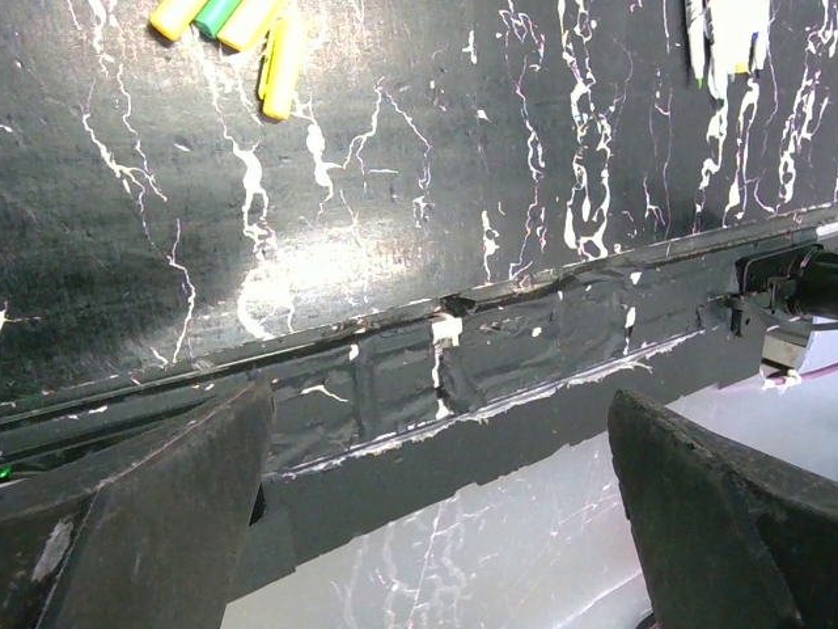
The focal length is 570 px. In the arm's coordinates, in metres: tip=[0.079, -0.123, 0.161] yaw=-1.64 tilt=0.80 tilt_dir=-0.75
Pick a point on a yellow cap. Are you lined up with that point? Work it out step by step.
Yellow cap: at (253, 26)
Spot straight below the gripper: (272, 286)
Gap right in the image ≈ -0.002 m
Gap up in the image ≈ 0.112 m
Image right, in the arm's axes = (cos(yaw), sin(yaw)) = (cos(-1.64), sin(-1.64)) = (-0.069, -0.998)
Image up, in the arm's axes = (-sin(yaw), cos(yaw)) = (0.998, -0.069)
Move = gap right × image right + gap up × image up = -0.002 × (-0.069, -0.998) + 0.112 × (0.998, -0.069) = (0.112, -0.006) m
New position = tip + move = (0.079, -0.123) + (0.112, -0.006) = (0.191, -0.129) m
Distance to move = √(0.112² + (-0.006)²) = 0.112 m
Lined up (within 0.02 m)? 0.112 ≥ 0.02, so no
